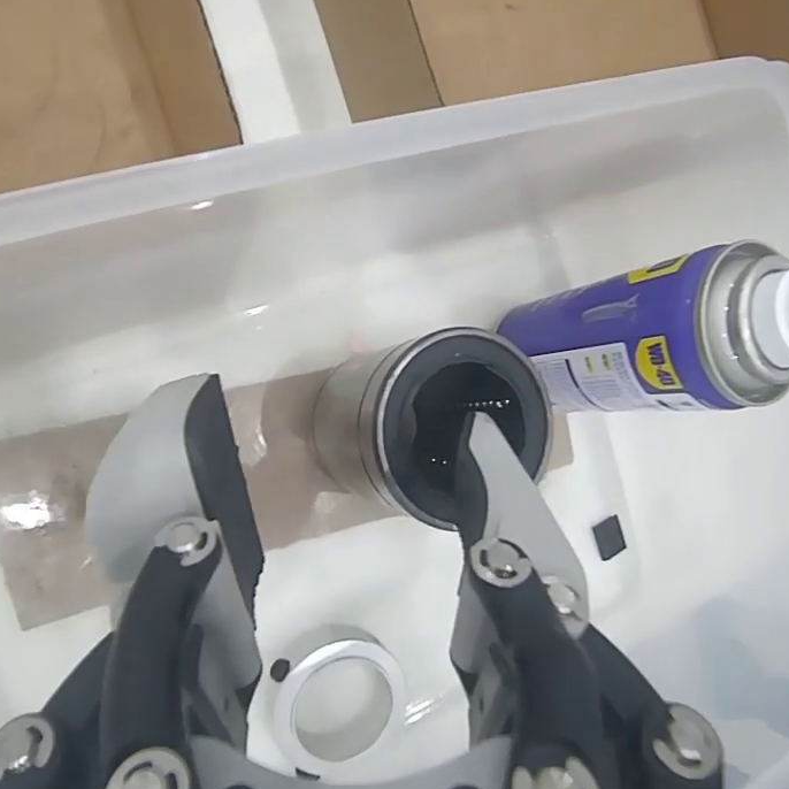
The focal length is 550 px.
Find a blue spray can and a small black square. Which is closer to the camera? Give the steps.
Blue spray can: at (722, 324), depth ≈ 13.1 cm
Small black square: at (610, 539), depth ≈ 24.4 cm
Compare the depths: 13.1 < 24.4
Answer: blue spray can
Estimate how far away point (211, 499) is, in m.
0.103
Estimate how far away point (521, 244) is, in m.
0.227
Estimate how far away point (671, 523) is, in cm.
25.5
